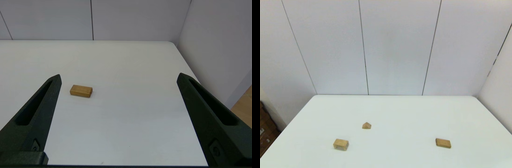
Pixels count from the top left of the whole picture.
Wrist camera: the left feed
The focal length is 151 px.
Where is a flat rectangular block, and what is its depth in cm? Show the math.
Pixel: (81, 90)
Endpoints: (70, 89), (91, 92)
Apparent size = √((91 − 70)² + (92 − 89)²) = 21 px
Actual size ≈ 6.0 cm
Depth = focal length × actual size ÷ apparent size = 151 × 6.0 ÷ 21 = 43.1 cm
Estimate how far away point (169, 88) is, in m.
0.432
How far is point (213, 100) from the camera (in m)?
0.090
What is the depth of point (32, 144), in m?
0.073
